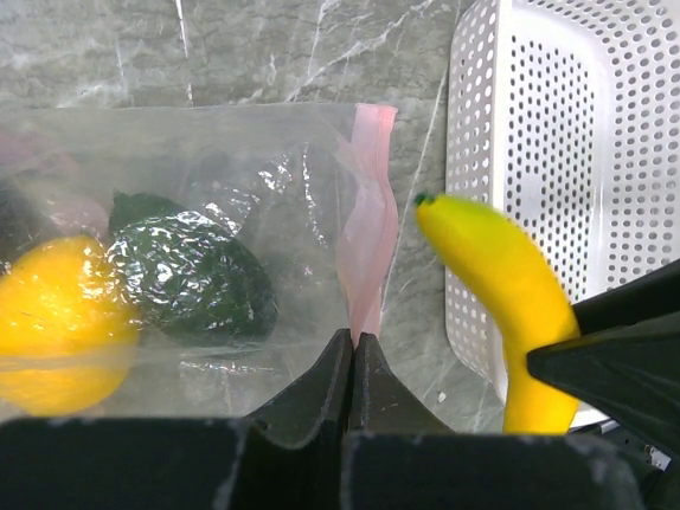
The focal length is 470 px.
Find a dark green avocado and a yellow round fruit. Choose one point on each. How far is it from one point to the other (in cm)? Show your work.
Dark green avocado: pixel (198, 286), depth ≈ 27.5 cm
Yellow round fruit: pixel (69, 330), depth ≈ 22.0 cm
Offset in the image plane ≈ 4.7 cm
Depth offset = 27.5 − 22.0 = 5.5 cm
Straight-line distance = √(offset in the image plane² + depth offset²) = √(4.7² + 5.5²) = 7.2 cm
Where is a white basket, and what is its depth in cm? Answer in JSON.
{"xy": [577, 105], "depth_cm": 43.9}
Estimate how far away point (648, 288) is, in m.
0.202
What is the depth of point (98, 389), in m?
0.236
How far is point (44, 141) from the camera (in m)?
0.246
